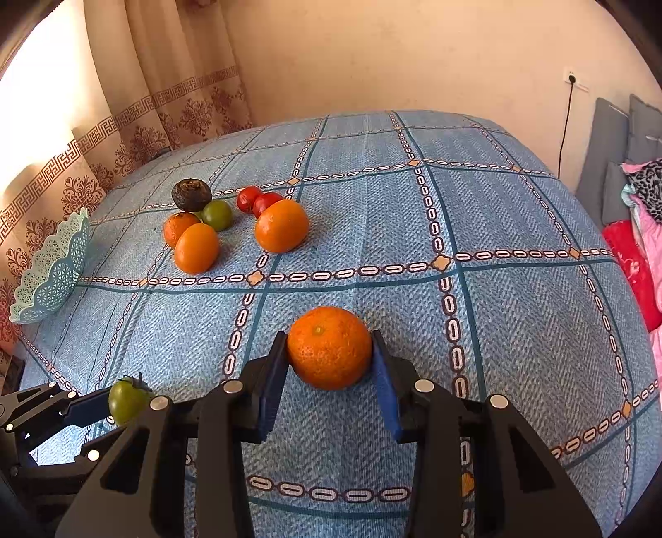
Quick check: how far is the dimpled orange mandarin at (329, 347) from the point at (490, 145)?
About 0.319 meters.
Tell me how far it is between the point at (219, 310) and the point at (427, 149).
About 0.261 meters.
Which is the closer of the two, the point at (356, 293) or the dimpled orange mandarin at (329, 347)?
The dimpled orange mandarin at (329, 347).
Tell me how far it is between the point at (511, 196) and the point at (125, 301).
About 0.374 meters.
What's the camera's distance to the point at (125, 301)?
About 0.186 meters.
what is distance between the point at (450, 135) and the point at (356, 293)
About 0.265 meters.
